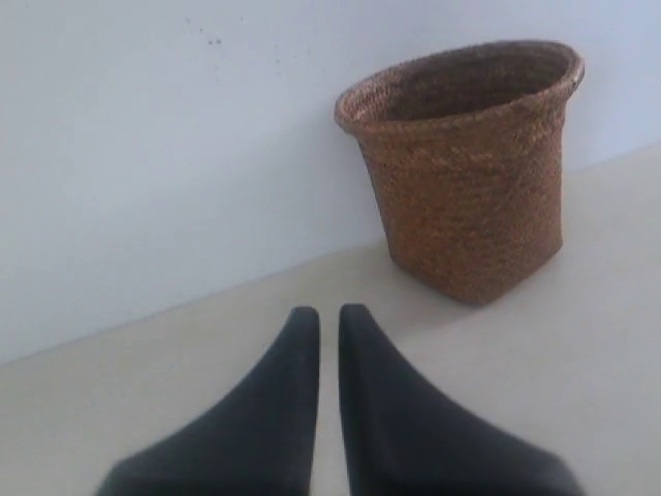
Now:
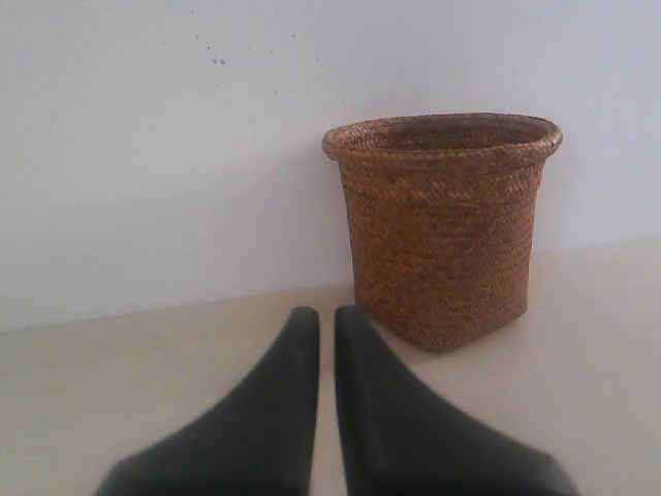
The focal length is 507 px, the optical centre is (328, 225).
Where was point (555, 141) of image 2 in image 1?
[576, 78]
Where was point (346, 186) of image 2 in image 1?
[366, 156]
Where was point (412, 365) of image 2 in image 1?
[454, 322]
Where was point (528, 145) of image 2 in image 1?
[548, 91]
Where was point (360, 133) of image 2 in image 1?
[371, 89]
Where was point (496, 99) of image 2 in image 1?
[510, 25]
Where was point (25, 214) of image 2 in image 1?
[62, 229]
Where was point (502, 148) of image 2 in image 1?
[521, 102]
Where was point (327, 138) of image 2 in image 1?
[339, 110]
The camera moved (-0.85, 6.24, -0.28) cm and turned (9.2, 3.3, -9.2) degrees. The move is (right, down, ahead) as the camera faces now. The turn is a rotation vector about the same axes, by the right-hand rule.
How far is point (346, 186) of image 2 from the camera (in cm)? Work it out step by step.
Same point in image 1: (366, 156)
Lens distortion: small
Without the rotation = (366, 156) rotated by (-9.2, -3.3, 9.2) degrees = (341, 242)
Parallax in y = 242 - 186 = 56 px
Pixels from centre = 242 - 225 = 17 px
Depth = (focal length * move down - pixels from centre * move ahead) / parallax = (507 * 6.24 - 17 * (-0.28)) / 56 = (3163.68 - (-4.76)) / 56 = 3168.44 / 56 = 56.6 cm
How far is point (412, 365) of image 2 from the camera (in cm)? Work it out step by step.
Same point in image 1: (454, 322)
Lens distortion: small
Without the rotation = (454, 322) rotated by (-9.2, -3.3, 9.2) degrees = (404, 425)
Parallax in y = 425 - 365 = 60 px
Pixels from centre = 425 - 225 = 200 px
Depth = (focal length * move down - pixels from centre * move ahead) / parallax = (507 * 6.24 - 200 * (-0.28)) / 60 = (3163.68 - (-56)) / 60 = 3219.68 / 60 = 53.7 cm
